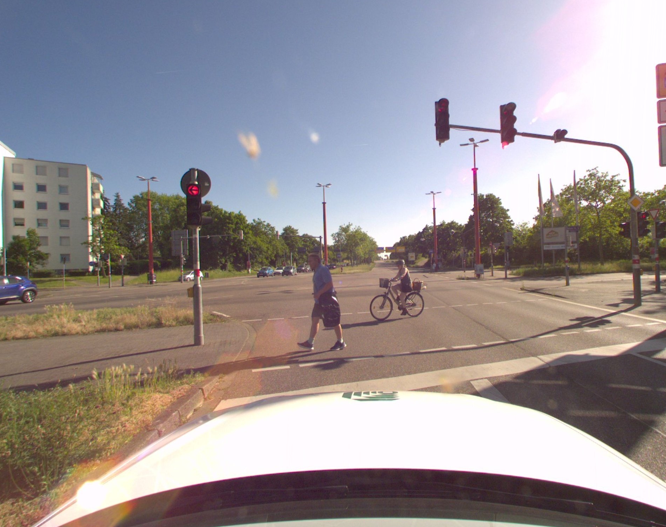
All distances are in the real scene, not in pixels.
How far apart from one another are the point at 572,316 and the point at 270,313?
29.6 feet

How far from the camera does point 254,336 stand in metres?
7.86

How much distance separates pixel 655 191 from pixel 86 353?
57.8 metres

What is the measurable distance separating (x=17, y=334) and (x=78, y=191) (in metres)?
63.5

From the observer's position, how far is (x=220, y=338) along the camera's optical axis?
7781 mm

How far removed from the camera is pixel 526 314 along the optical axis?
30.8ft

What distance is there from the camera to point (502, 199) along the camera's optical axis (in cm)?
6213

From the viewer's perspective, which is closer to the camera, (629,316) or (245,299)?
(629,316)

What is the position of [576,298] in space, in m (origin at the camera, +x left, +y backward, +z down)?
(-9.80, -12.76, 1.40)

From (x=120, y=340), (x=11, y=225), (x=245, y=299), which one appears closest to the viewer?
(x=120, y=340)

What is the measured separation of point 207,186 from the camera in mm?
7280

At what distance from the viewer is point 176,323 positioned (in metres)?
9.92

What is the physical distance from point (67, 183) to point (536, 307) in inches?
2822

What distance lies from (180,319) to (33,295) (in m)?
16.8

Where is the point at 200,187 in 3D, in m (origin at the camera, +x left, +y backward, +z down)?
(2.56, -7.00, -1.47)

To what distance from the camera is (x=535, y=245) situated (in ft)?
213

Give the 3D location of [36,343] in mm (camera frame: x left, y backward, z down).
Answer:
(6408, -8170, 1735)

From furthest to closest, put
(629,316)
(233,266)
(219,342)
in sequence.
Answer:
(233,266)
(629,316)
(219,342)

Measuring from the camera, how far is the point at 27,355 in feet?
23.1

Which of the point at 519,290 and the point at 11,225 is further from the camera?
the point at 11,225

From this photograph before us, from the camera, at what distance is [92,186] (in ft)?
212

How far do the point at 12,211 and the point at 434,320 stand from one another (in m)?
71.3

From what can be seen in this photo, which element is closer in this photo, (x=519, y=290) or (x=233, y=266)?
(x=519, y=290)
